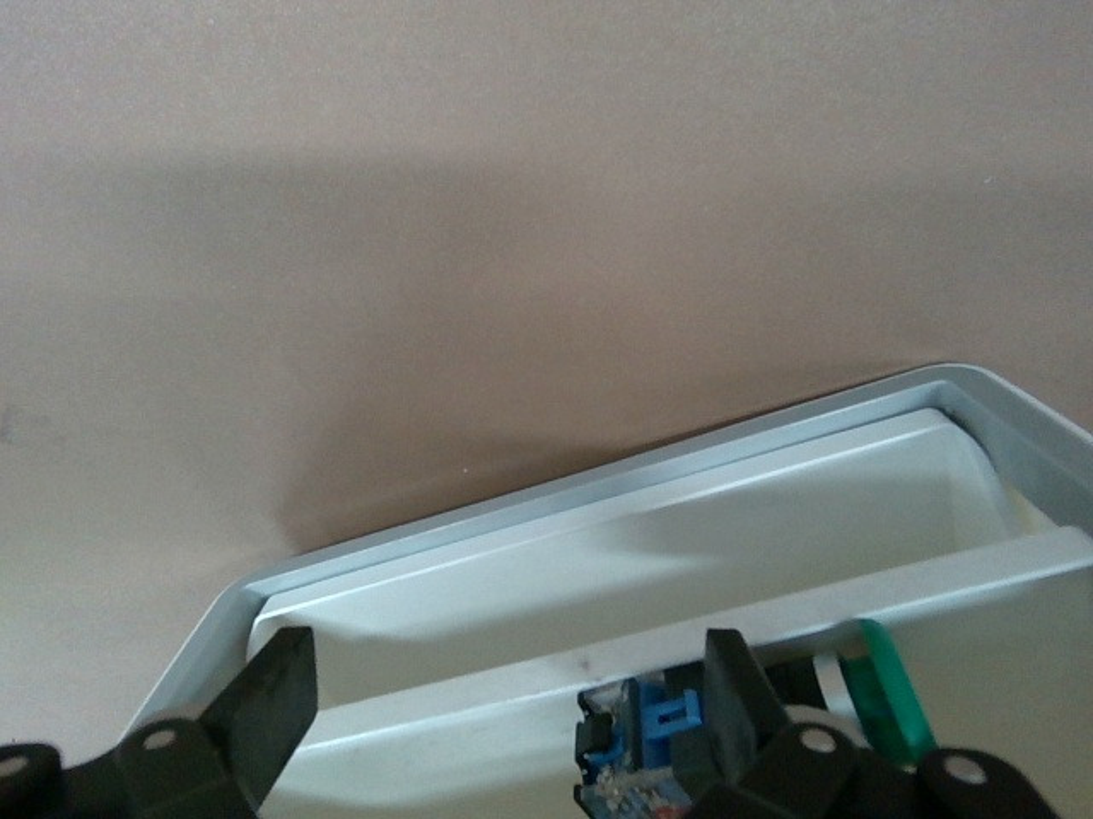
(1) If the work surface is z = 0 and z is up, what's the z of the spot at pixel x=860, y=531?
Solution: About 2.2 centimetres.
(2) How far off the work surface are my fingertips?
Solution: About 9.1 centimetres.
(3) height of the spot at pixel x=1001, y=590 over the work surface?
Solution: About 8.8 centimetres.
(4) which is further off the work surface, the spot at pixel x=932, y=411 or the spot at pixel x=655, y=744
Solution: The spot at pixel x=655, y=744.
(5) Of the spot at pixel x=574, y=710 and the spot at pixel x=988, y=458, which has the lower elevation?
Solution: The spot at pixel x=988, y=458.
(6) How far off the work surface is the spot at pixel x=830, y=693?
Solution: About 10.3 centimetres.
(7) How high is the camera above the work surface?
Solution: About 20.7 centimetres.
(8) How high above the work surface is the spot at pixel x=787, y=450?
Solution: About 1.6 centimetres.
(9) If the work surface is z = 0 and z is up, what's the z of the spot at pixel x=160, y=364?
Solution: About 0.0 centimetres.
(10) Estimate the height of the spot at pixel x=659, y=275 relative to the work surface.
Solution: About 0.0 centimetres.
